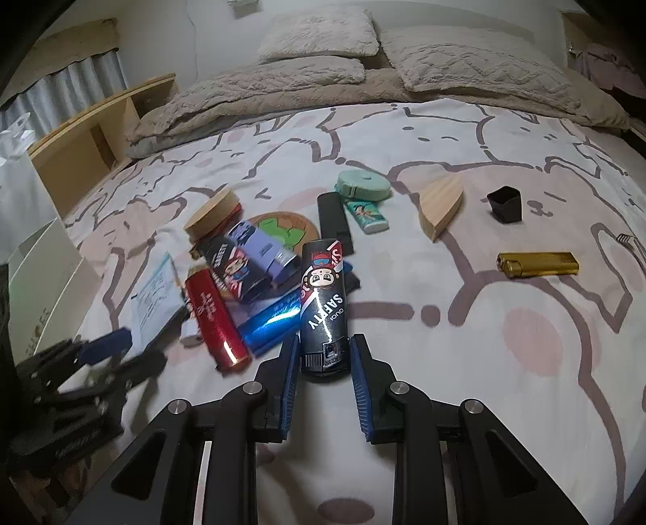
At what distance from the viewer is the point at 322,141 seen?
332 millimetres

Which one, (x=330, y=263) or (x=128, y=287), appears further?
(x=128, y=287)

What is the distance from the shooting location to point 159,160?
1.668ft

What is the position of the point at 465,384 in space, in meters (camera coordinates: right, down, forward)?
(0.068, 0.052, 0.099)

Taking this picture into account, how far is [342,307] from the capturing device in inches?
5.12

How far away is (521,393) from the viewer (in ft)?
0.282

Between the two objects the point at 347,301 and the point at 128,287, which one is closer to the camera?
the point at 347,301

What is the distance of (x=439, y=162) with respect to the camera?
0.809ft

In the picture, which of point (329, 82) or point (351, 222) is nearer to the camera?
point (351, 222)

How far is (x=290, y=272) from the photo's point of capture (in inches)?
6.21

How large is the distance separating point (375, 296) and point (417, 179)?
0.494ft

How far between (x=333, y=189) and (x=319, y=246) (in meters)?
0.110

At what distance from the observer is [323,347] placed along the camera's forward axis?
0.117 m

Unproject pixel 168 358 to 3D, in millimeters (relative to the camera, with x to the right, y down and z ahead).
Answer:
(-109, 56, 142)

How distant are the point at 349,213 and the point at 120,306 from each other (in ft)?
0.818

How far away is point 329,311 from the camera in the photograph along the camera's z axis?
0.126m

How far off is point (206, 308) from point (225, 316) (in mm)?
15
